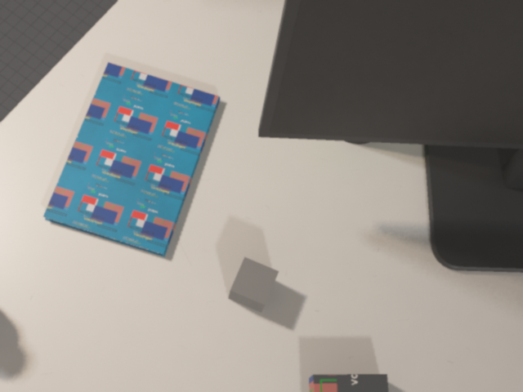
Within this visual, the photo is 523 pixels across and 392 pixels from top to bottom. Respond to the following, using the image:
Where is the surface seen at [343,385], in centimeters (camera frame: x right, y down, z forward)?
(7.6, 17.6, 72.9)

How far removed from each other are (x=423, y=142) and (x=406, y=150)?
0.148 metres

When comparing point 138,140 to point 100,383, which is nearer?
point 100,383

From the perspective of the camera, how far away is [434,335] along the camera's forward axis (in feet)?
2.567

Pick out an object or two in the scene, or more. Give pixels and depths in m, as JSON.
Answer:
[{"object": "book", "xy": [133, 159], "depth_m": 0.806}]

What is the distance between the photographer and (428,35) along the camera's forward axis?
0.534 metres

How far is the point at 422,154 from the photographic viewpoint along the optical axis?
0.850m

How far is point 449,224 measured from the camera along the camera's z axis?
814 mm

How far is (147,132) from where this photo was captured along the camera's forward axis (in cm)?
81.7

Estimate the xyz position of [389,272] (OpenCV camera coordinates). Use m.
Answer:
(0.130, 0.078, 0.801)

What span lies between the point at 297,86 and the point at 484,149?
32.4 cm

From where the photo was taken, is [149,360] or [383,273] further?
[383,273]

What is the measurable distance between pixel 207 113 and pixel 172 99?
40 millimetres

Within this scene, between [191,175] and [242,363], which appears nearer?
[242,363]

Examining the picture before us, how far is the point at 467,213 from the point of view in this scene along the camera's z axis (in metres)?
0.820

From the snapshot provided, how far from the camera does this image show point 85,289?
30.17 inches

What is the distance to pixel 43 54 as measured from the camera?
1604mm

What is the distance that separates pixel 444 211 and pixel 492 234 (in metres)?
0.055
